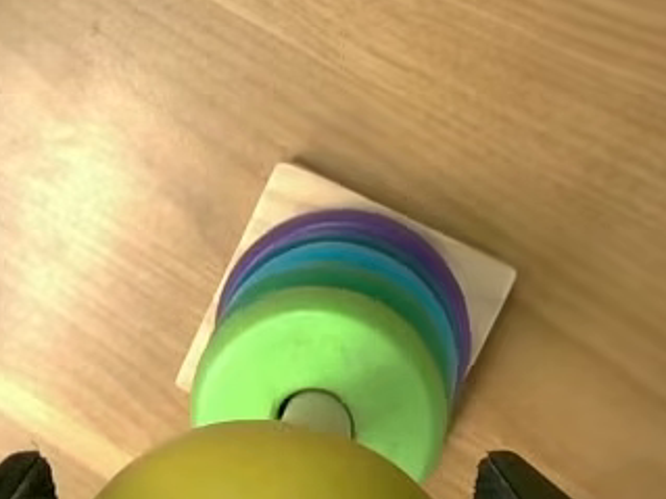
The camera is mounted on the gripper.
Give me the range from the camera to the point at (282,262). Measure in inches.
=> 8.1
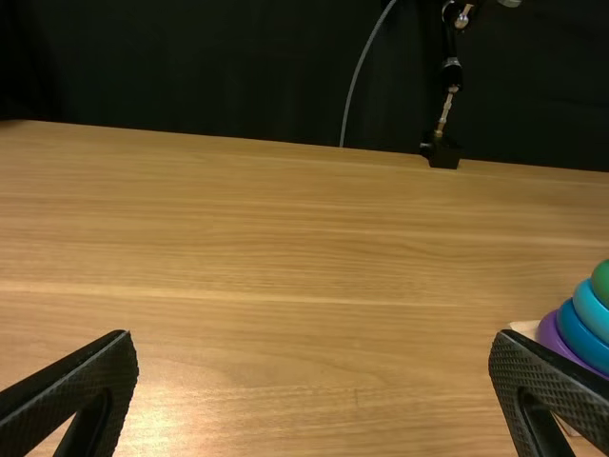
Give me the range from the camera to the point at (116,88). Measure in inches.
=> 24.2
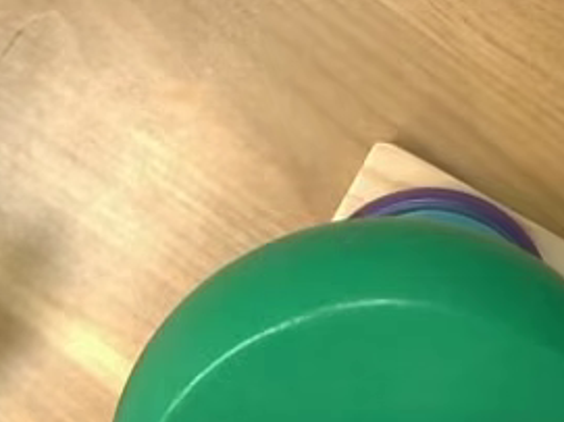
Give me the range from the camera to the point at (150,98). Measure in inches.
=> 11.6
